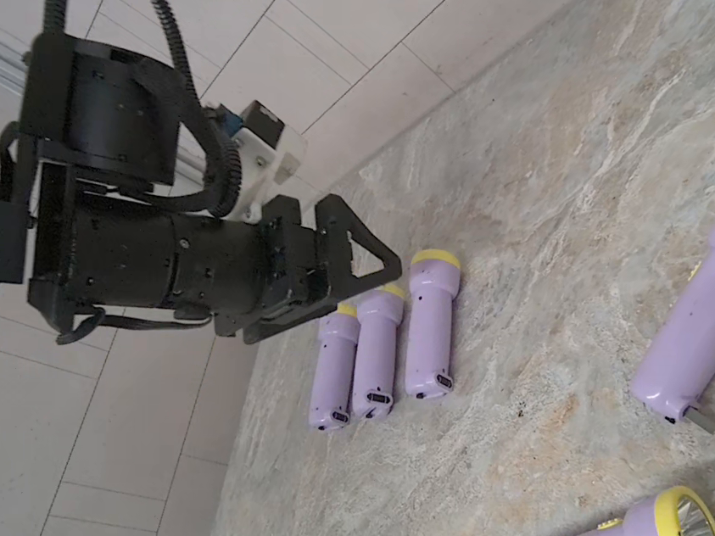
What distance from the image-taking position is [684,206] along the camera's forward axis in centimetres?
34.8

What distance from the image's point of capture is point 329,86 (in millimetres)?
763

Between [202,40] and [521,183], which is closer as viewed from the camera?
[521,183]

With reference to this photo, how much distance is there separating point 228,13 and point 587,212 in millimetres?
480

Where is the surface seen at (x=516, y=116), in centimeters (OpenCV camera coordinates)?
(16.3, -14.0, 56.2)

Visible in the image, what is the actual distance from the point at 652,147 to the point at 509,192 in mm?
150

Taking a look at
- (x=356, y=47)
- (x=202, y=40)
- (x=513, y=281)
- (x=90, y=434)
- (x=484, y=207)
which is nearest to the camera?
(x=513, y=281)

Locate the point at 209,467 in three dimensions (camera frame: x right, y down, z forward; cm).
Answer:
(-20.0, 27.0, 86.8)

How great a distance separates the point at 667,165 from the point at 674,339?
148 millimetres

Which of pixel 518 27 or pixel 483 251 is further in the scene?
pixel 518 27

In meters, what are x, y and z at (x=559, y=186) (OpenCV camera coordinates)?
(0.173, -0.064, 0.465)

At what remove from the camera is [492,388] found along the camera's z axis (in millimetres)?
438

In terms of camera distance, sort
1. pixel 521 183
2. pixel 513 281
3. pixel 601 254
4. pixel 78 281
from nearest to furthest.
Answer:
pixel 78 281 → pixel 601 254 → pixel 513 281 → pixel 521 183

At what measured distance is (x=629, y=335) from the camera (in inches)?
13.63

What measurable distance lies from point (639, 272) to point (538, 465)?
0.143 meters

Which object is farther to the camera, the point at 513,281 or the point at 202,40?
the point at 202,40

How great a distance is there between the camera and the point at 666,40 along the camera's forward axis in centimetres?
42.5

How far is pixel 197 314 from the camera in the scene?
15.18 inches

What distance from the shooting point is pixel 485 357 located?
46.0 cm

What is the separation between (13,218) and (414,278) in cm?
29.9

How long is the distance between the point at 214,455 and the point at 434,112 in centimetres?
54.8

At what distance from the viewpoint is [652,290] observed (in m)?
0.345

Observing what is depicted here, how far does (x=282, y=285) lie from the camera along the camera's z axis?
39.2 cm
